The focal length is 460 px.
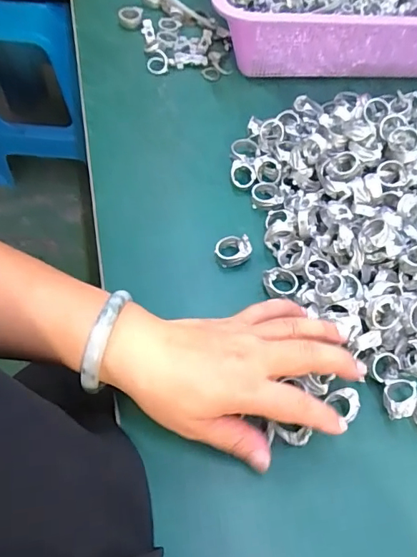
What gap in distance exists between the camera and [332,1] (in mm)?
543

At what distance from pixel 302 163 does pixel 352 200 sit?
64 millimetres

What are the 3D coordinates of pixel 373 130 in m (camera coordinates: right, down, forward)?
(0.148, -0.126, 0.403)

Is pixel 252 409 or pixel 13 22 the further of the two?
pixel 13 22

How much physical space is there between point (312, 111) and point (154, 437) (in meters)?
0.348

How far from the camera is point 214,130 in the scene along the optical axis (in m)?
0.481

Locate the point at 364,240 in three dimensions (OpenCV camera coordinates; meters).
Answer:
(0.122, -0.026, 0.344)

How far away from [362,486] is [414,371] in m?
0.093

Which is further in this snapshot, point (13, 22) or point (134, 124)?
point (13, 22)

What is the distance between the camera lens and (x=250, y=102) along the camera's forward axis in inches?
19.87

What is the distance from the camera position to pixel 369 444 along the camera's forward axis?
30.2 centimetres

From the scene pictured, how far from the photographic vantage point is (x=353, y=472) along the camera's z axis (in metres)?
0.289

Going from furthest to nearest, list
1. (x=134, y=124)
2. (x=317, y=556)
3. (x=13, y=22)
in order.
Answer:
(x=13, y=22) > (x=134, y=124) > (x=317, y=556)

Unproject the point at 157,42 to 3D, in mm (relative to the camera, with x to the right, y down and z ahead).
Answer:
(-50, -255, 556)

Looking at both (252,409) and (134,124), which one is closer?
(252,409)

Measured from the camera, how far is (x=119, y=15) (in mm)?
575

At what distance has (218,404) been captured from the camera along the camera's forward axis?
267 mm

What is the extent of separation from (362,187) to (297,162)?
6.9 cm

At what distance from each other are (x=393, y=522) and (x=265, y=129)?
35.9 centimetres

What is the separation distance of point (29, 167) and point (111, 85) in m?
0.938

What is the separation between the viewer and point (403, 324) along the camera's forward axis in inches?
12.72

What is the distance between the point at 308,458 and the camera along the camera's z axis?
0.961 ft

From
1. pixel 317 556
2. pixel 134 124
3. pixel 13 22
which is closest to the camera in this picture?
pixel 317 556
